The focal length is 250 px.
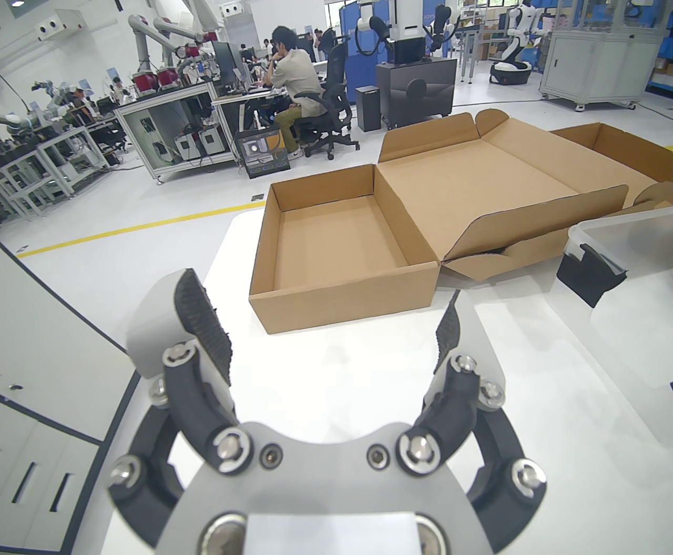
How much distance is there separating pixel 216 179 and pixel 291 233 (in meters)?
2.836

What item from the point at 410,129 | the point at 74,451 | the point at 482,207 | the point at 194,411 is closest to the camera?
the point at 194,411

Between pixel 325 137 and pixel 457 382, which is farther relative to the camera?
pixel 325 137

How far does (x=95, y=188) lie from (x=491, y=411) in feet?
15.932

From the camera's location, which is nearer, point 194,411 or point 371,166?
point 194,411

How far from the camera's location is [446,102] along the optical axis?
2.902 m

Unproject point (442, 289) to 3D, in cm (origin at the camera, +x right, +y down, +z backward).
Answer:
(14.9, 1.1, -31.8)

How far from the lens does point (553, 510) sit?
161 millimetres

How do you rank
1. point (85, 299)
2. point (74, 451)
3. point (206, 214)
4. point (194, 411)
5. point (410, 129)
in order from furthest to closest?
1. point (206, 214)
2. point (85, 299)
3. point (74, 451)
4. point (410, 129)
5. point (194, 411)

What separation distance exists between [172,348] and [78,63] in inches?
302.95

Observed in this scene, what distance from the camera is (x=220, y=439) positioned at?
0.060 meters

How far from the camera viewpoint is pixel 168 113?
2.828 metres

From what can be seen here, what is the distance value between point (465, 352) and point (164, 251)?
222.7cm

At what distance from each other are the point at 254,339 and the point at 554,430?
12.23 inches

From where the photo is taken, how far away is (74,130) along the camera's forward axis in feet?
10.724

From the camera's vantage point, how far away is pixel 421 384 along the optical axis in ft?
0.798

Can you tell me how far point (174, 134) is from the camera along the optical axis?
295.7 cm

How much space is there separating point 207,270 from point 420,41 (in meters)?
3.344

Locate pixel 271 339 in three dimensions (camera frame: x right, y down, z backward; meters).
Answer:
(-0.067, 0.073, -0.308)

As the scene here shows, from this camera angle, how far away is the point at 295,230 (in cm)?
47.2

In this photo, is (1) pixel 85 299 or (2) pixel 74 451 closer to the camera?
(2) pixel 74 451

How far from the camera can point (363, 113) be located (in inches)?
124.22

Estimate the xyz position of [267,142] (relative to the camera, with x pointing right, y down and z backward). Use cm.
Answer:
(-60.9, -144.1, -257.4)
